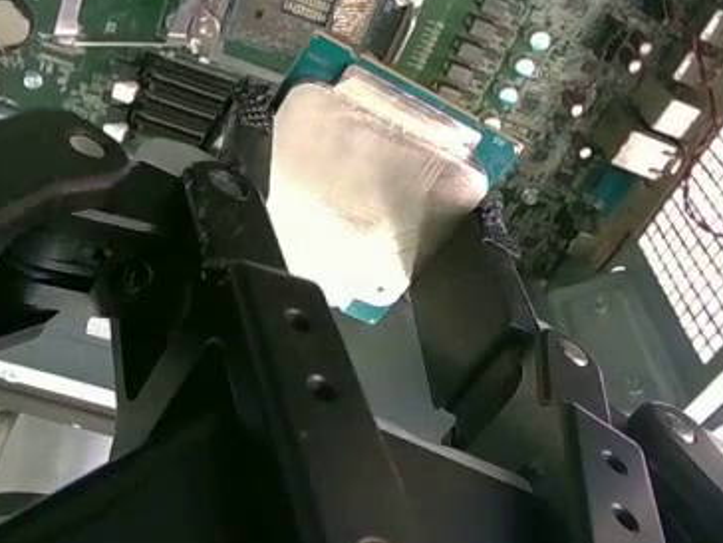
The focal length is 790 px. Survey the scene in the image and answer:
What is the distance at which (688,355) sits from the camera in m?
0.29

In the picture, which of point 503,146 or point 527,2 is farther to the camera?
point 527,2

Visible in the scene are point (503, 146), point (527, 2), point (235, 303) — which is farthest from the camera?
point (527, 2)

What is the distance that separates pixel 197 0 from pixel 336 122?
0.632 ft

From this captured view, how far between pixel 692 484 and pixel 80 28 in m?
0.29

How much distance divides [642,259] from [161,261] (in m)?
0.27

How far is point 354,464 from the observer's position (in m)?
0.07

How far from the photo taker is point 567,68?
33.3cm

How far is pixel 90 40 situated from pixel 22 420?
21.2 centimetres

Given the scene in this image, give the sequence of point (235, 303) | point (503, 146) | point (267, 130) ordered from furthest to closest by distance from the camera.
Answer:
point (503, 146) > point (267, 130) > point (235, 303)

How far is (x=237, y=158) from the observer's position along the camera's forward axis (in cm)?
12.3

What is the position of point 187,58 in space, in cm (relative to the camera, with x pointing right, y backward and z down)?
(-7.3, -32.3, -8.9)

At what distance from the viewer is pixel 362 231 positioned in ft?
0.49

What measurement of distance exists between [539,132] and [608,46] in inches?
1.90

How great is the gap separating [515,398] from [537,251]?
0.29 meters

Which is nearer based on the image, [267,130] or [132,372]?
[132,372]

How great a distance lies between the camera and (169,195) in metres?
0.11

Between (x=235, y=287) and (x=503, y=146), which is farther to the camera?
(x=503, y=146)

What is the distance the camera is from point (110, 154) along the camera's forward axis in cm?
10.2

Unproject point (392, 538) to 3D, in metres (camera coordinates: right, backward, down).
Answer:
(0.002, -0.066, 0.022)

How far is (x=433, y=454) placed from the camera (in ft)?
0.29

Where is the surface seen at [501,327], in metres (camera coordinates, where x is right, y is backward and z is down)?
(0.022, -0.125, 0.009)

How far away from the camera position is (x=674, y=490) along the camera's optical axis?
0.11 m
